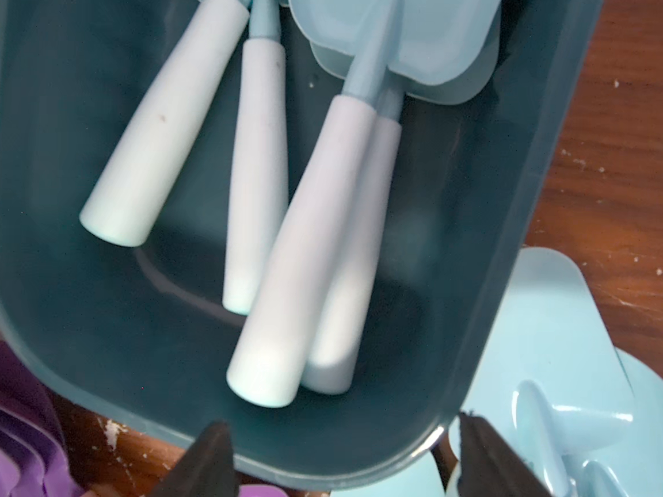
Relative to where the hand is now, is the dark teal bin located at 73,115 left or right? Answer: left
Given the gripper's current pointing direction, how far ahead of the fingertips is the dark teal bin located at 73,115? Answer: about 93 mm
